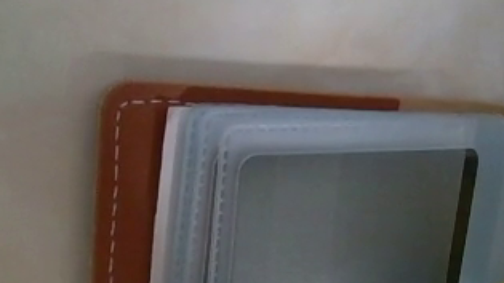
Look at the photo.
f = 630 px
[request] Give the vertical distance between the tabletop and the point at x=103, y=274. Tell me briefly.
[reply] It's 0.0 inches up.
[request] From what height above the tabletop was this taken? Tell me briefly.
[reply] The camera is at 3.8 inches.
